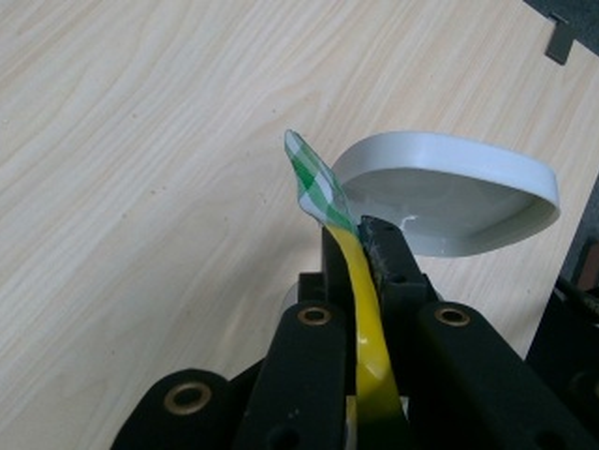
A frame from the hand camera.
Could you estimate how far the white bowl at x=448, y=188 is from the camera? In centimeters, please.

13.6 centimeters

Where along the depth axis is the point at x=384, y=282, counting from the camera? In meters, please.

0.079 meters

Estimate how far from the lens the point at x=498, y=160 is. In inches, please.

4.3 inches

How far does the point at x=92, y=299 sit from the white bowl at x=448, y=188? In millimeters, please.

217 millimeters

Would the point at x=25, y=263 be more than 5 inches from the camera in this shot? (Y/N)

Y

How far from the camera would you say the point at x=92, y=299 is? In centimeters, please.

25.1 centimeters

